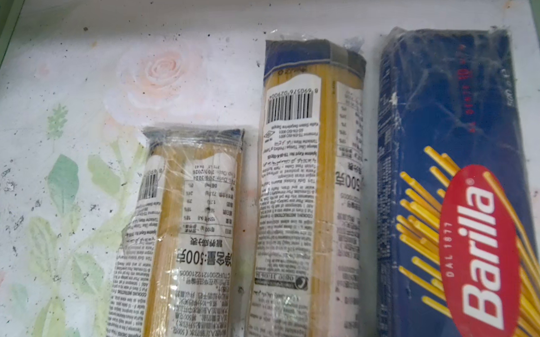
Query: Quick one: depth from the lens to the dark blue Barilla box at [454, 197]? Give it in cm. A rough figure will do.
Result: 15 centimetres.
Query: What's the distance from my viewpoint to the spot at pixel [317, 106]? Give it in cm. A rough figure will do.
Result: 18 centimetres.
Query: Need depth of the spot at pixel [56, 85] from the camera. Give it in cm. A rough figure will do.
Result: 27 centimetres.
